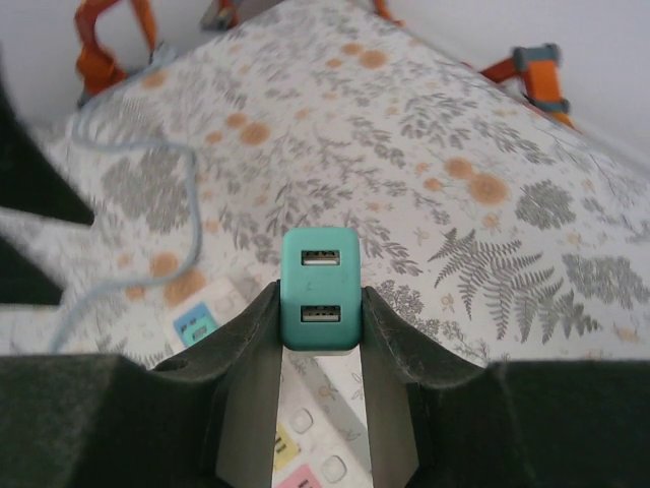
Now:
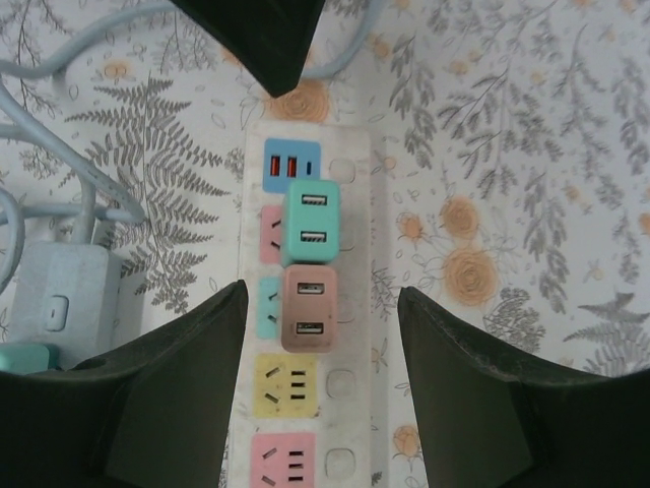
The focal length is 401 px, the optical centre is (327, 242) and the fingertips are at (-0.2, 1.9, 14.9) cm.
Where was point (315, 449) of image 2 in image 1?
[312, 472]
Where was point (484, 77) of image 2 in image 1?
[279, 191]
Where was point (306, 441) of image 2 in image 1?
[304, 472]
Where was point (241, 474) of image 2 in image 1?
out of view
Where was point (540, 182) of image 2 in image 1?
[351, 216]
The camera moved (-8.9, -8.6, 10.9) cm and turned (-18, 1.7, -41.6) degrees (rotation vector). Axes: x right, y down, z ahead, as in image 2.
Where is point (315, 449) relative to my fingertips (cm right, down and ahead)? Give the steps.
Match in image 1: (312, 472)
Lens distortion: small
With the camera's turn undone = (312, 472) rotated by (18, -1.7, 41.6) degrees = (210, 273)
Disparity in y = 273 − 449 = -176 px
Pixels from centre = 273 − 242 = 31 px
Depth = (focal length × move down − pixels from centre × move ahead) / disparity = (401 × (-8.6) − 31 × 10.9) / (-176) = (-3448.6 − 337.9) / (-176) = -3786.5 / (-176) = 21.5 cm
Right of the camera = (x − centre x) × depth / focal length = (315 − 327) × 21.5 / 401 = -0.6 cm
Down from the camera = (y − centre y) × depth / focal length = (449 − 242) × 21.5 / 401 = 11.1 cm
From the fingertips = (right, down, depth) − fingertips = (-0.6, 11.1, 21.5) − (-0.2, 1.9, 14.9) = (-0.4, 9.2, 6.6) cm
Would the fingertips close on that exact spot? no
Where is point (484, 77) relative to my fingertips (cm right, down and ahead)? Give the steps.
Match in image 1: (279, 191)
Lens distortion: small
With the camera's turn undone = (279, 191) rotated by (18, -1.7, 41.6) degrees = (361, 38)
Disparity in x = 361 − 484 = -123 px
Pixels from centre = 361 − 327 = 34 px
Depth = (focal length × move right − pixels from centre × move ahead) / disparity = (401 × (-8.9) − 34 × 10.9) / (-123) = (-3568.9 − 370.6) / (-123) = -3939.5 / (-123) = 32.0 cm
Right of the camera ≈ 12.7 cm
Down from the camera ≈ -13.3 cm
From the fingertips = (right, down, depth) − fingertips = (12.7, -13.3, 32.0) − (-0.2, 1.9, 14.9) = (12.9, -15.2, 17.1) cm
Would the fingertips close on that exact spot? no
